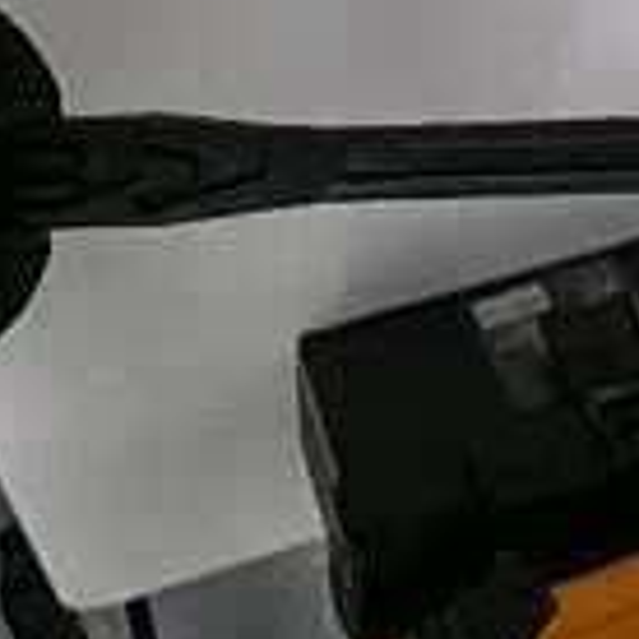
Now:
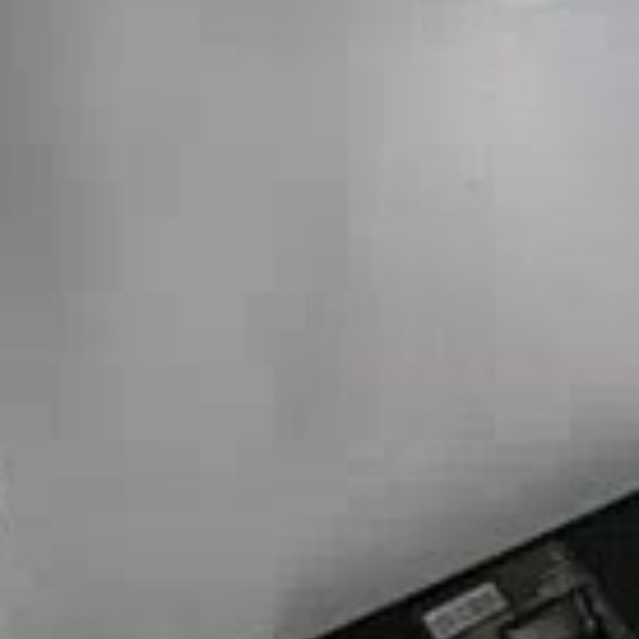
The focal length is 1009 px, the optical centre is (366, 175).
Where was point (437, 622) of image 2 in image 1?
[485, 313]
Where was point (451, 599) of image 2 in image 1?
[499, 296]
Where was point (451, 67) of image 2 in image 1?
out of view
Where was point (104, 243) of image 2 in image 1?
out of view
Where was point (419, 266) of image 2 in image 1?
out of view
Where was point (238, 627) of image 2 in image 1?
[302, 291]
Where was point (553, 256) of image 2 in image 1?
out of view
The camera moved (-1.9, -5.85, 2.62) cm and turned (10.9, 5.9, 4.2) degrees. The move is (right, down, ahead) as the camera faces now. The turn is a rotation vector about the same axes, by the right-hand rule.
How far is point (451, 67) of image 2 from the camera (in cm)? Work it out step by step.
In image 1: out of view, so can't triangulate
Estimated depth ~ 38.6 cm
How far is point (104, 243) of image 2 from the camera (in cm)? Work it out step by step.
In image 1: out of view, so can't triangulate
Estimated depth ~ 35.4 cm
